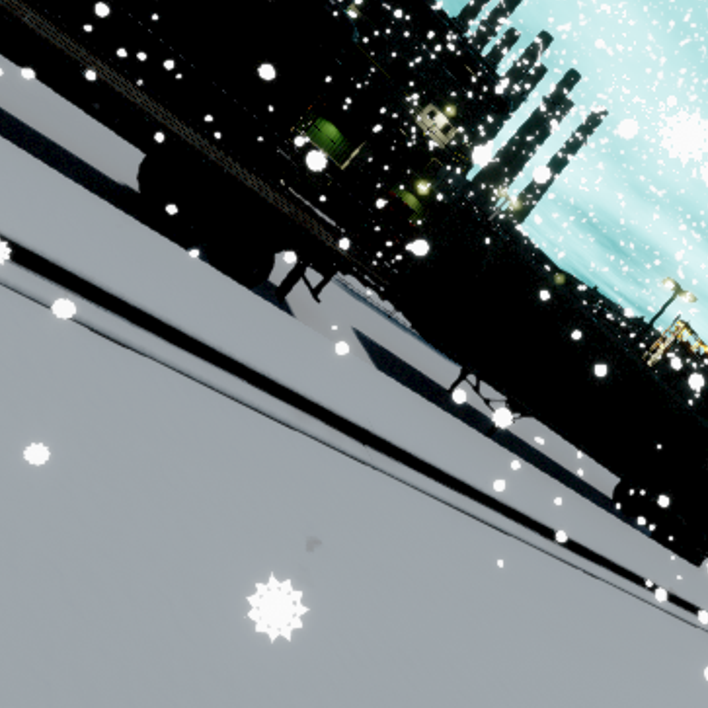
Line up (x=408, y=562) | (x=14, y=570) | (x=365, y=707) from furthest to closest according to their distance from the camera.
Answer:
1. (x=408, y=562)
2. (x=365, y=707)
3. (x=14, y=570)

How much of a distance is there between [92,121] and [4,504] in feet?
38.3

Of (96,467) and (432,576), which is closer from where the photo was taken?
(96,467)

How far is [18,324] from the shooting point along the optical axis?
541 cm

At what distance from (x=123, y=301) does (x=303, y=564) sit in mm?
3118

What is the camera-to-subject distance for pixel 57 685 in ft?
10.6

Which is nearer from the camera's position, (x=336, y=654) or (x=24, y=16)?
(x=336, y=654)

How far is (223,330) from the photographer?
764 cm

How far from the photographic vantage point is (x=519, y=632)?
700 cm

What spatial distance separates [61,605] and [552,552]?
8283mm

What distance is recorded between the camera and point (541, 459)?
18548 millimetres

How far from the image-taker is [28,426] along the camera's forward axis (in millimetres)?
4514

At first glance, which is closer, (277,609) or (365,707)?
(277,609)

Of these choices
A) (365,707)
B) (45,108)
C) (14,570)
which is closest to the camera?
(14,570)

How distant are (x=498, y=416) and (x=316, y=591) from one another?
6.33 ft

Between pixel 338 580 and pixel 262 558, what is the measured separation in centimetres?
80

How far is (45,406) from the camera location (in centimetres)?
480

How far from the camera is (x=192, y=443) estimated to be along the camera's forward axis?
5686 mm

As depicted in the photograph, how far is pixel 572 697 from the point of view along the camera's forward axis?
6.57 m

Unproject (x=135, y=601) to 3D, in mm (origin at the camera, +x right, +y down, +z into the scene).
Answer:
(-1179, 1353, 3904)

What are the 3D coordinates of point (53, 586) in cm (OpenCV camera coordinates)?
(-150, 116, 364)

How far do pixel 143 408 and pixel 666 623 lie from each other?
10722 millimetres

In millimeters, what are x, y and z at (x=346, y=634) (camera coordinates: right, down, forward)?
(-8, 2022, 4914)
